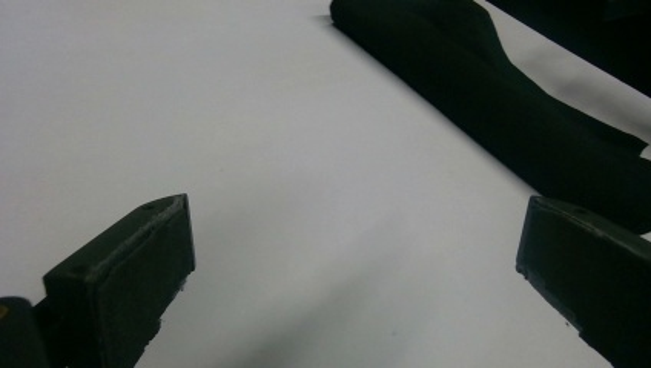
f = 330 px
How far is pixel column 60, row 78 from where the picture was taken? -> about 20.1 centimeters
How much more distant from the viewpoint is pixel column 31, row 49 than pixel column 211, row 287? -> about 5.9 centimeters
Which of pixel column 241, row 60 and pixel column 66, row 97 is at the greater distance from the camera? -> pixel column 241, row 60
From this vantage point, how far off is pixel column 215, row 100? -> about 22.7 centimeters
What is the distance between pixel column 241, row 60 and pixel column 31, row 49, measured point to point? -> about 13.2 centimeters
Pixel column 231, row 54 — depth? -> about 26.5 centimeters
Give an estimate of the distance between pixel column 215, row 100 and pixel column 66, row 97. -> about 8.4 centimeters
